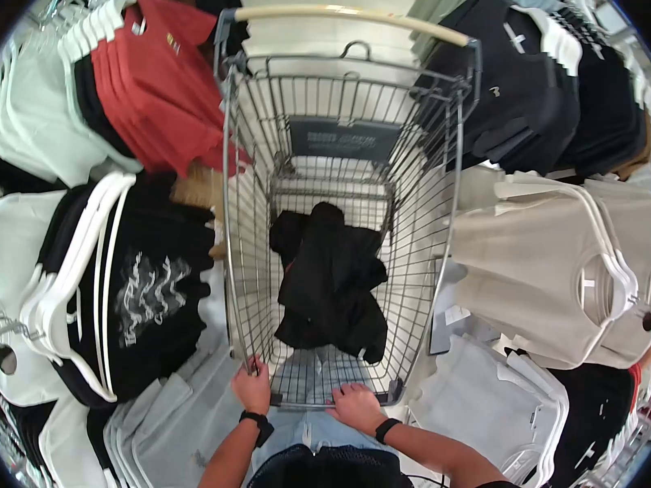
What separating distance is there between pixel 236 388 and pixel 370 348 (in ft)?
1.377

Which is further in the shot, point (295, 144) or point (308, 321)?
point (308, 321)

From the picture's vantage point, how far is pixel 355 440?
0.422 metres

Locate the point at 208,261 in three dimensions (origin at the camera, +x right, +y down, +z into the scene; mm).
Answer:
(-463, 68, 918)

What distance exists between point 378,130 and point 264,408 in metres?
0.756

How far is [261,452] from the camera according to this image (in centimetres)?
43.6

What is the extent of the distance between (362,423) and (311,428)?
0.118 metres

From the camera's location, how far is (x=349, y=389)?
1.708ft

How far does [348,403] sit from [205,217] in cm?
80.1

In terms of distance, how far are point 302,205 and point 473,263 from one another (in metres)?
0.656

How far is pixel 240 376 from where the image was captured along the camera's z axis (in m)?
0.469

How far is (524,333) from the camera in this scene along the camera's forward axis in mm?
556

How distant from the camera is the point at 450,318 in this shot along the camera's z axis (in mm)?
966

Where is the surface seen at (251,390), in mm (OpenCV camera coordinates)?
(-160, 314, 455)

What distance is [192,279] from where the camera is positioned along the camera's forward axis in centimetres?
80.7

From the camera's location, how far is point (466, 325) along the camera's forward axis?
4.446ft

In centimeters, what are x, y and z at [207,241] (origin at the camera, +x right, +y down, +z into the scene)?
(-46.2, -1.2, 91.0)

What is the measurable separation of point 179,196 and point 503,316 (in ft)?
3.760

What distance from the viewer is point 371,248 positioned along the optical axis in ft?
2.505
